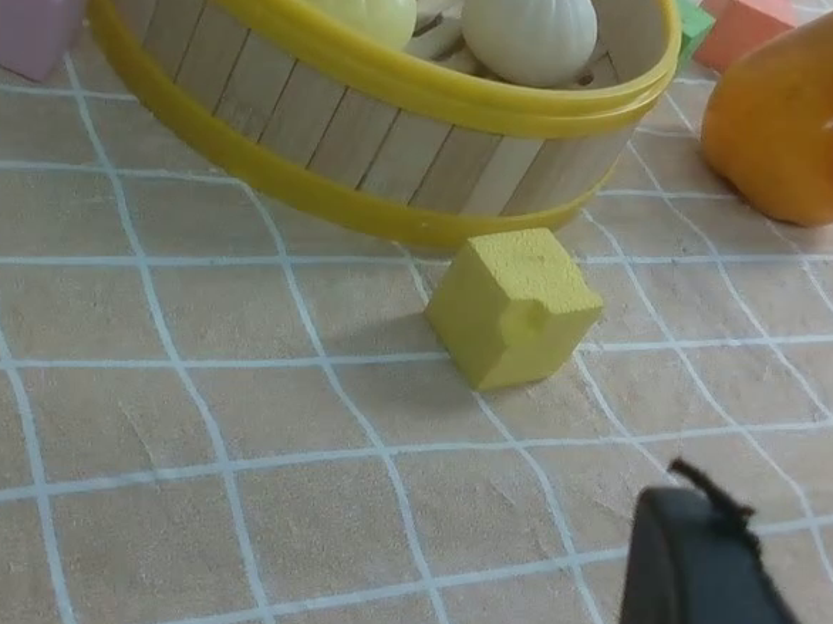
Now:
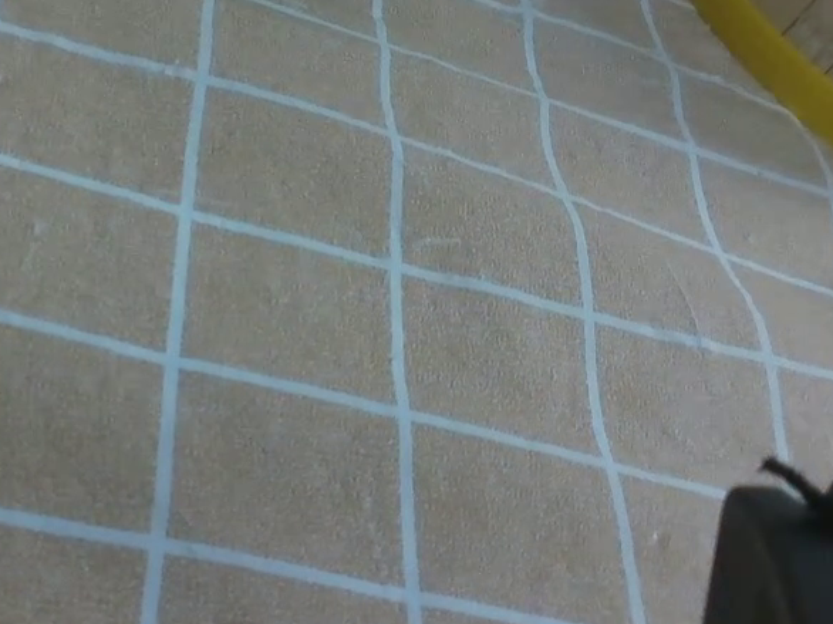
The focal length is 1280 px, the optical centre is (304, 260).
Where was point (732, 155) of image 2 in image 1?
[183, 251]
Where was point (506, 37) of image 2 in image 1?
out of view
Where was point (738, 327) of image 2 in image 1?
[193, 444]
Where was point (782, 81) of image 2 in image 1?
[225, 155]
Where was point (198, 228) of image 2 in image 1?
out of view
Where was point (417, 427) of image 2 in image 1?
out of view
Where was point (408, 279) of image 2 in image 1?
out of view
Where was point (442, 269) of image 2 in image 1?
out of view
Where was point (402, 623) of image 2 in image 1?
out of view
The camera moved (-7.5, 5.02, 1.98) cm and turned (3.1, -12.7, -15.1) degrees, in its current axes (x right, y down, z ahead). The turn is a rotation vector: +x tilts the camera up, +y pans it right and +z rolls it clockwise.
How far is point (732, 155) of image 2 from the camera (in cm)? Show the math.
Match in image 1: (183, 251)
Lens distortion: small
Corrected for the turn = (183, 251) rotated by (-3.1, 12.7, 15.1) degrees = (462, 326)
Shift in x = 462 − 732 = -270 px
Pixels from centre = 462 − 304 = 158 px
Depth = (focal length × move right − pixels from centre × move ahead) ÷ shift = (1280 × (-7.5) − 158 × 1.98) ÷ (-270) = (-9600 − 312.84) ÷ (-270) = -9912.84 ÷ (-270) = 36.7 cm
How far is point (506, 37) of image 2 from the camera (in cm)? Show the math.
Match in image 1: out of view, so can't triangulate
Depth by eye ≈ 36.4 cm
